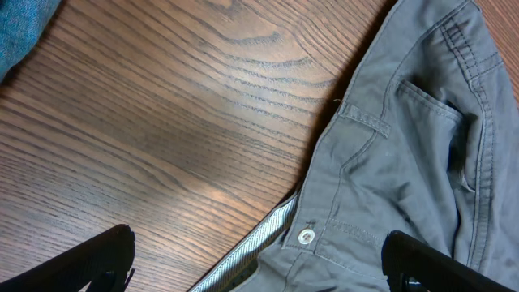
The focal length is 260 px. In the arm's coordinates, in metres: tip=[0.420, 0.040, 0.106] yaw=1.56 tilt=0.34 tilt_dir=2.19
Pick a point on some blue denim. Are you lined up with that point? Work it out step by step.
Blue denim: at (26, 15)
Going straight down, the gripper lands at: (217, 154)
Error right in the image ≈ -0.096 m
Error up in the image ≈ 0.086 m
Image right, in the arm's axes = (cos(yaw), sin(yaw)) = (cos(1.56), sin(1.56)) = (0.011, 1.000)
Image up, in the arm's axes = (-sin(yaw), cos(yaw)) = (-1.000, 0.011)
Move = error right * image right + error up * image up = -0.096 * (0.011, 1.000) + 0.086 * (-1.000, 0.011) = (-0.087, -0.095) m
New position = tip + move = (0.420, 0.040) + (-0.087, -0.095) = (0.333, -0.055) m
Distance to move = sqrt((-0.087)^2 + (-0.095)^2) = 0.129 m
Lined up (within 0.02 m)? 0.129 >= 0.02, so no
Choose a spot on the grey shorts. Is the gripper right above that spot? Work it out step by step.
Grey shorts: at (413, 173)
Going straight down, the gripper lands at: (217, 154)
Error right in the image ≈ 0.184 m
Error up in the image ≈ -0.030 m
Image right, in the arm's axes = (cos(yaw), sin(yaw)) = (cos(1.56), sin(1.56)) = (0.011, 1.000)
Image up, in the arm's axes = (-sin(yaw), cos(yaw)) = (-1.000, 0.011)
Move = error right * image right + error up * image up = 0.184 * (0.011, 1.000) + (-0.030) * (-1.000, 0.011) = (0.032, 0.184) m
New position = tip + move = (0.420, 0.040) + (0.032, 0.184) = (0.452, 0.224) m
Distance to move = sqrt(0.032^2 + 0.184^2) = 0.187 m
Lined up (within 0.02 m)? 0.187 >= 0.02, so no
